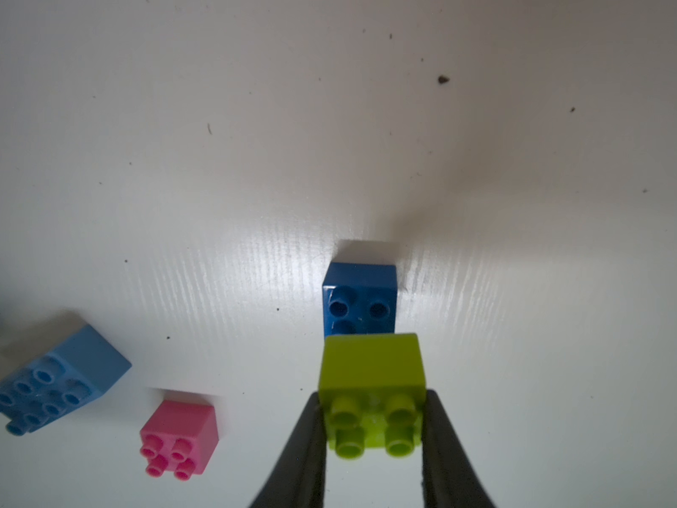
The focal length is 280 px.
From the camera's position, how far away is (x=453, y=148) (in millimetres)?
112

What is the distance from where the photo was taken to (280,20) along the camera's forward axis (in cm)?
10.3

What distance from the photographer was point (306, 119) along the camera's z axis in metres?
0.11

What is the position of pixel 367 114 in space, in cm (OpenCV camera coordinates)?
(1.2, -5.1, 11.1)

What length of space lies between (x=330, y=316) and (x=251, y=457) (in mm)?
138

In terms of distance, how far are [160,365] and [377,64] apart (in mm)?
183

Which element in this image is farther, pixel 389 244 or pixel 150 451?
pixel 150 451

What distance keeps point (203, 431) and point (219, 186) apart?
0.14 meters

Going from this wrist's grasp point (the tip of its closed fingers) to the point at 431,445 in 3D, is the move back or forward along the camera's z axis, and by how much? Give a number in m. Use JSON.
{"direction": "back", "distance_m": 0.021}

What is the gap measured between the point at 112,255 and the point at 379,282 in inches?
5.03

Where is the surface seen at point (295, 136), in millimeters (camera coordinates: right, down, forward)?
(-17, -44, 117)

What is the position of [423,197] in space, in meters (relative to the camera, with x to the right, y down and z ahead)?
(0.038, -0.023, 0.121)

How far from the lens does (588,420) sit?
0.16m

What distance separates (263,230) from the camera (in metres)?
0.13

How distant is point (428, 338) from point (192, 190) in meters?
0.13

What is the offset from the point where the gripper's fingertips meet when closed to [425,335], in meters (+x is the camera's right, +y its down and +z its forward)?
(0.036, -0.009, 0.052)

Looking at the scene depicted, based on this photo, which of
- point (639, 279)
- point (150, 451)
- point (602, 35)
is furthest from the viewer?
point (150, 451)

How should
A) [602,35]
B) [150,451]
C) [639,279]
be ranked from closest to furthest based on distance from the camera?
[602,35]
[639,279]
[150,451]

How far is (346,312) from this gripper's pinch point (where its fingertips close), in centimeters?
3.8

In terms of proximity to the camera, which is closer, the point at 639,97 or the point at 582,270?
the point at 639,97

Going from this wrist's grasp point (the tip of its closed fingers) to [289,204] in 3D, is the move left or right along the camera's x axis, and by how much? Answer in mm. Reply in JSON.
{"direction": "left", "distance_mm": 31}

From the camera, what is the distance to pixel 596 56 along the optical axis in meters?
0.09

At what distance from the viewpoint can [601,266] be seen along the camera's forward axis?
0.12 m

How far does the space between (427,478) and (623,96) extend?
14.5 cm

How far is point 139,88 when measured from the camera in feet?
0.38

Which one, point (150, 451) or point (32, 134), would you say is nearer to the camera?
point (32, 134)

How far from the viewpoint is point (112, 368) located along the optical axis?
0.17 metres
